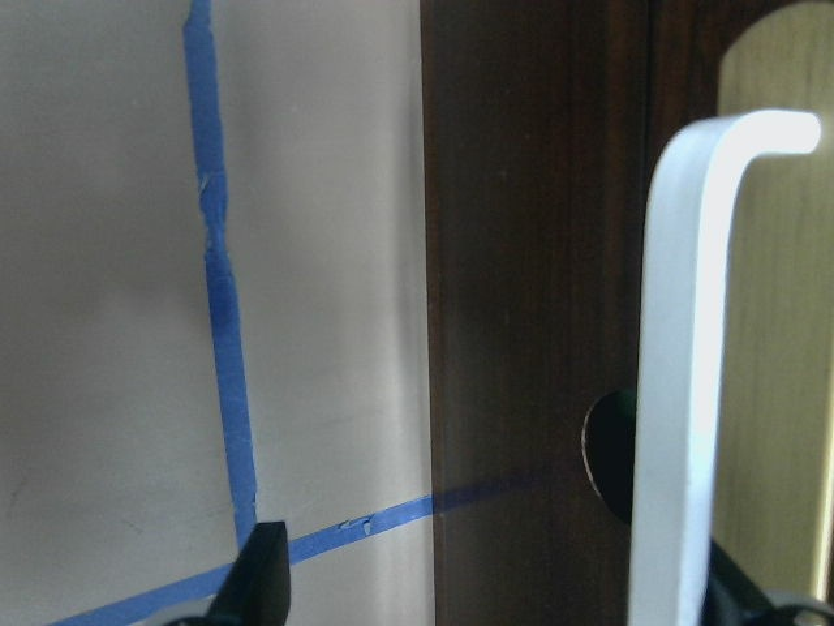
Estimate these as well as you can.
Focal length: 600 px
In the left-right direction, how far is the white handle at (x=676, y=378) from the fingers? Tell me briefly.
Roughly 37 millimetres to the right.

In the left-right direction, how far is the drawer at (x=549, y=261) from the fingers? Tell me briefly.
Roughly 28 millimetres to the right.

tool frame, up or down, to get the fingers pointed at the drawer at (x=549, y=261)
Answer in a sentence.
The gripper should go up.

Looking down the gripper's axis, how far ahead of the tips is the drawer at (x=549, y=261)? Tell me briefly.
About 36 millimetres, forward only.

